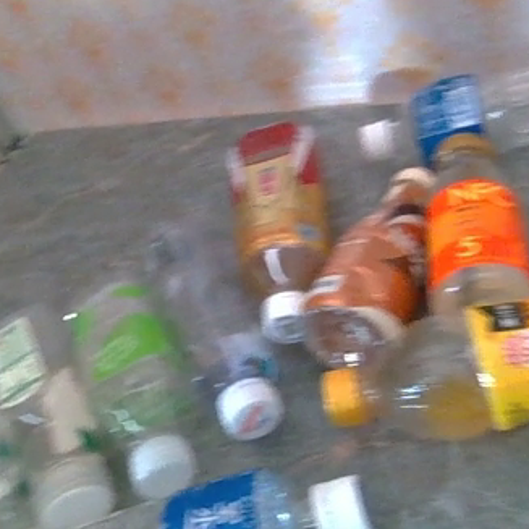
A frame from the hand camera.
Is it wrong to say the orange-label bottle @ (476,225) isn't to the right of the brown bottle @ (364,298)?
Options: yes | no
yes
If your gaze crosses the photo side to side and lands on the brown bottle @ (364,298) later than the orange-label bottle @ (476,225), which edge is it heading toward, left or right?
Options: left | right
left
